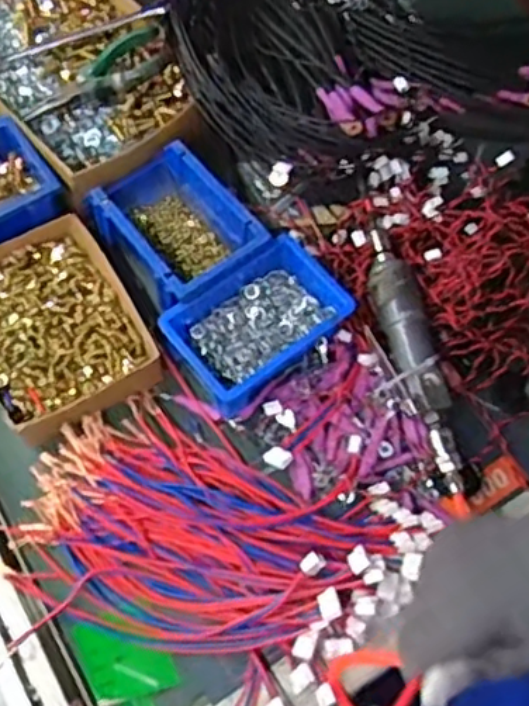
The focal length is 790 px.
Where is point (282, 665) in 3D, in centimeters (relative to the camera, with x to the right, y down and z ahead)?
(1.3, 23.3, 59.6)

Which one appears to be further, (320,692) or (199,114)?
(199,114)

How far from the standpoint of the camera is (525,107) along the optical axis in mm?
836

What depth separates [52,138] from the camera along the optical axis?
76.7 cm

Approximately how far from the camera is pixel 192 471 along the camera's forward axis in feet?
2.10

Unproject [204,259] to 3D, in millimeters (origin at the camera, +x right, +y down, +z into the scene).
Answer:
(-56, -88, 735)

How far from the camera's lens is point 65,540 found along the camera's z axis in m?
0.62

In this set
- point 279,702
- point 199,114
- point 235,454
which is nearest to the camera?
point 279,702

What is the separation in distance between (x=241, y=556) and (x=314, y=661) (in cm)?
9.3

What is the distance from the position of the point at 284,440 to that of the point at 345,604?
14.1 centimetres

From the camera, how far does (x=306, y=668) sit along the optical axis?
584mm

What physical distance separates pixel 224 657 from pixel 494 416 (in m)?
0.30

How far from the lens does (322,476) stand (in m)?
0.66

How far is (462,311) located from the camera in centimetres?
68.7

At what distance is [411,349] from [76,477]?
29.8 cm

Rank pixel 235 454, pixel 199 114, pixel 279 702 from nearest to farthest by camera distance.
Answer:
pixel 279 702 < pixel 235 454 < pixel 199 114

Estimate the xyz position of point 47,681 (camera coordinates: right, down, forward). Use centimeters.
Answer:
(-16.8, 25.4, 61.6)

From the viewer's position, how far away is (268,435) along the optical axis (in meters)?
0.68

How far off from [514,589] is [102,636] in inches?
13.09

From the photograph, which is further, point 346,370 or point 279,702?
point 346,370

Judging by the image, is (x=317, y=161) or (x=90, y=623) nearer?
(x=90, y=623)

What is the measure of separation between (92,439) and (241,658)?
0.21 m

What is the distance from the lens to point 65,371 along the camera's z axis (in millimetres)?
655
